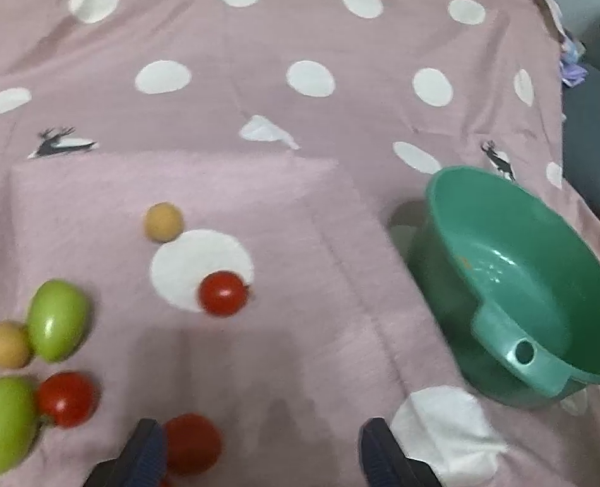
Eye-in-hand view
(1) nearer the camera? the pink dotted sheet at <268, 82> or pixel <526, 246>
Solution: Between the pink dotted sheet at <268, 82> and pixel <526, 246>, the one more in the foreground is pixel <526, 246>.
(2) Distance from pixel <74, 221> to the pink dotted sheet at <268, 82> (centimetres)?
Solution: Between the pink dotted sheet at <268, 82> and pixel <74, 221>, the distance is 33.9 centimetres.
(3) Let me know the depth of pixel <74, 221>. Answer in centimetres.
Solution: The z-distance from the camera to pixel <74, 221> is 24.0 centimetres.
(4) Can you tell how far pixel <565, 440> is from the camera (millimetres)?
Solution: From the lens, pixel <565, 440> is about 226 millimetres away.
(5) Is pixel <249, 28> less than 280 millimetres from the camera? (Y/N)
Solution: N
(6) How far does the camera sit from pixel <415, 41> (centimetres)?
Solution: The distance between the lens and pixel <415, 41> is 56.6 centimetres.
